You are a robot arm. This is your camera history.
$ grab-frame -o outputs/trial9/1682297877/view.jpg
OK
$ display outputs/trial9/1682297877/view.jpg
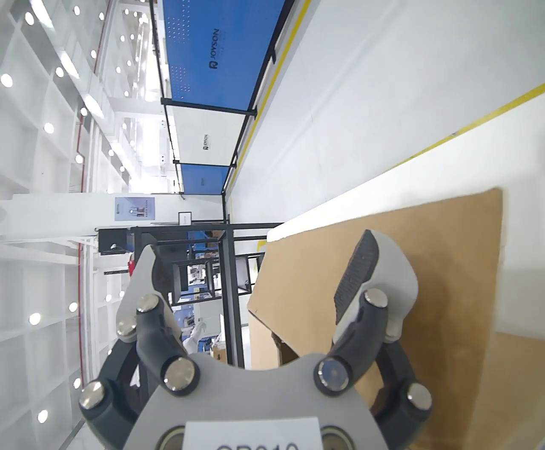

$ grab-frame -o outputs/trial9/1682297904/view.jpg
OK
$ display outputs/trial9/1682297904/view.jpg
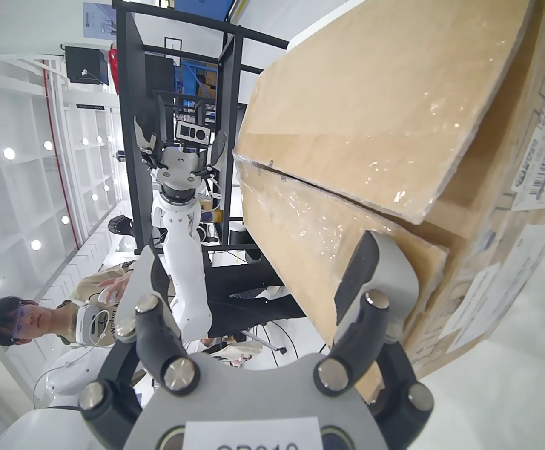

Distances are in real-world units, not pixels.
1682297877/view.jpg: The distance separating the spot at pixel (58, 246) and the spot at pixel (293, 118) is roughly 521 centimeters.
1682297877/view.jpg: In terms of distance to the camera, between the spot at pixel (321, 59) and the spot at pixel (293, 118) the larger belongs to the spot at pixel (293, 118).
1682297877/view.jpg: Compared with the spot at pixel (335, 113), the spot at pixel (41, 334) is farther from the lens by 213 centimeters.
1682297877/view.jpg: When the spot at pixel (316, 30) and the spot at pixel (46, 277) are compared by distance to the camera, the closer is the spot at pixel (316, 30).
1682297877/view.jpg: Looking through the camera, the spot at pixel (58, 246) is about 408 centimeters away.
